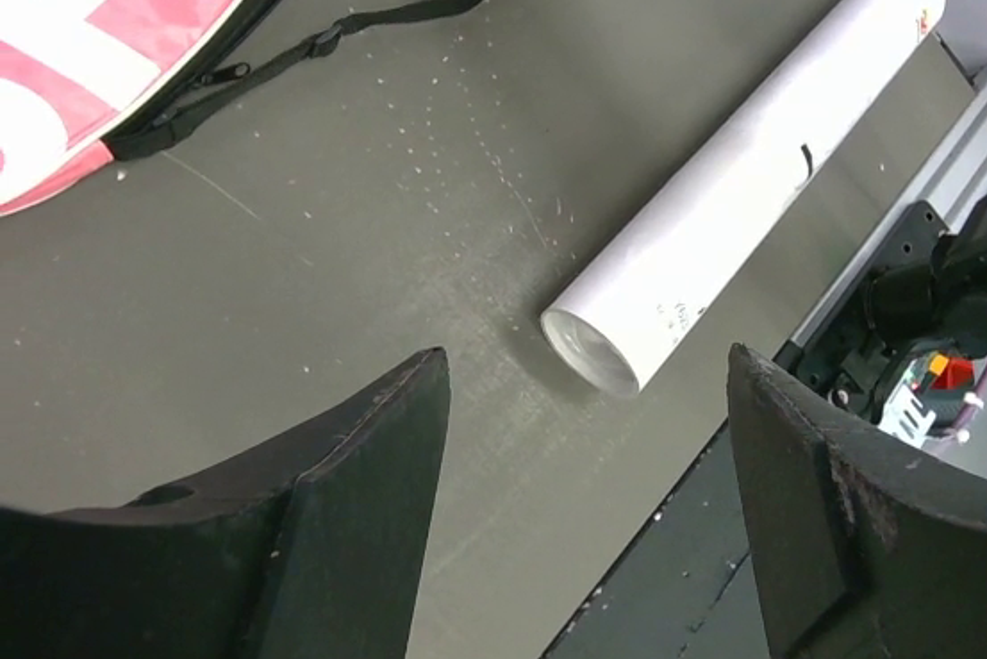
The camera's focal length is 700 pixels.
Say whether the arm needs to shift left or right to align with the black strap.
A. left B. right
A. left
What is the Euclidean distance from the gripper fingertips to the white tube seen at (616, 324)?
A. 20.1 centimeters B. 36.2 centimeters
A. 20.1 centimeters
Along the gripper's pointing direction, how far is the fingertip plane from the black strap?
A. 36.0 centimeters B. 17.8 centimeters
B. 17.8 centimeters
